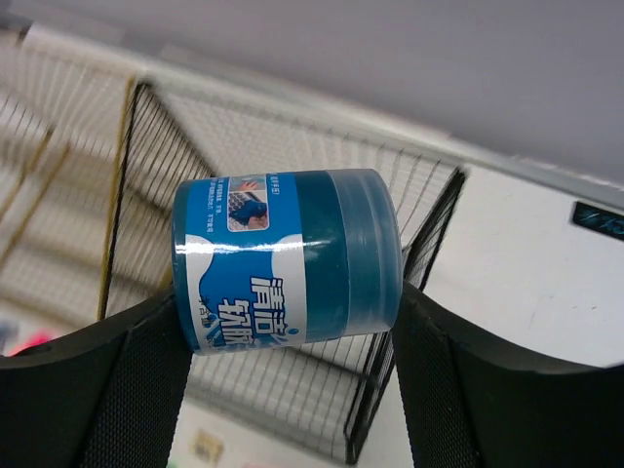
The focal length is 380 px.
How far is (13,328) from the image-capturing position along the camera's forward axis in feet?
1.616

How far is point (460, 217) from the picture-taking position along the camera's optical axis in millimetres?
484

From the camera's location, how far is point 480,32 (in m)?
0.357

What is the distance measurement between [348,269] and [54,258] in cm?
53.9

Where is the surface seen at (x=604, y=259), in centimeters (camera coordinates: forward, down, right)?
(45.4, 2.4, 35.2)

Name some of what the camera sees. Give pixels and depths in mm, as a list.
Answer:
- blue tub [288,258]: 110 mm

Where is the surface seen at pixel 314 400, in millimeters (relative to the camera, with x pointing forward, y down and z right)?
(439, 185, 2)

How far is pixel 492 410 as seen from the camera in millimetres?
64

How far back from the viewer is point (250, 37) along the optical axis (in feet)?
1.622

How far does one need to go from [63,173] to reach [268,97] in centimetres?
31.6

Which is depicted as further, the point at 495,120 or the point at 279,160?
the point at 279,160

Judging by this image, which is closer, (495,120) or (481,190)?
(495,120)

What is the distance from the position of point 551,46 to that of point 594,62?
0.135 feet

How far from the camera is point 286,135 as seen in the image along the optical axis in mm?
535

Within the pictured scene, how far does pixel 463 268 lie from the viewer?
0.467m

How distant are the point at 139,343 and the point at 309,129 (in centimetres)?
48.0

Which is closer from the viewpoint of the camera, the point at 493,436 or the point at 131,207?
the point at 493,436

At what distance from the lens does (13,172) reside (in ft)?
1.830
